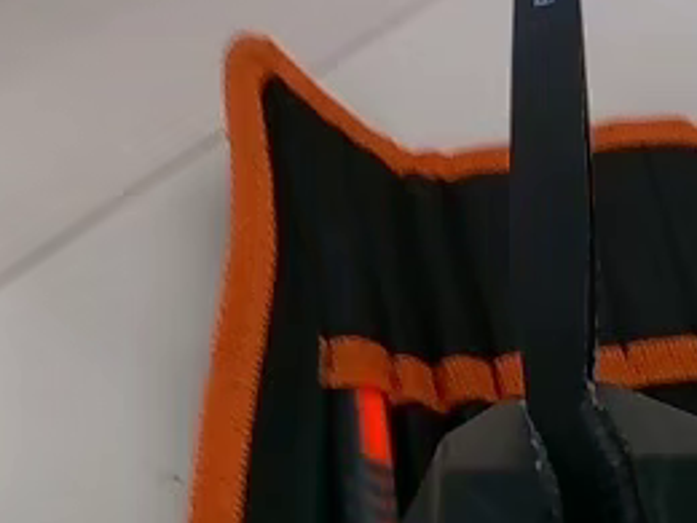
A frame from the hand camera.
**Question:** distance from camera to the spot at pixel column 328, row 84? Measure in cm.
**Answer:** 29cm

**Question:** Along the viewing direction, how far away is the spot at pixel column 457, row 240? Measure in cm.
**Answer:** 25cm

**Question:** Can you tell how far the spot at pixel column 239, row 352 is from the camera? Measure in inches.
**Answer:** 8in

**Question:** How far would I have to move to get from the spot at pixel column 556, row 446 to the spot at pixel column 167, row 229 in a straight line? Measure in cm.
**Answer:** 18cm

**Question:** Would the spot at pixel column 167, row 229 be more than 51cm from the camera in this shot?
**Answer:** no

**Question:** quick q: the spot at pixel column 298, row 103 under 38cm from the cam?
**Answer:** yes

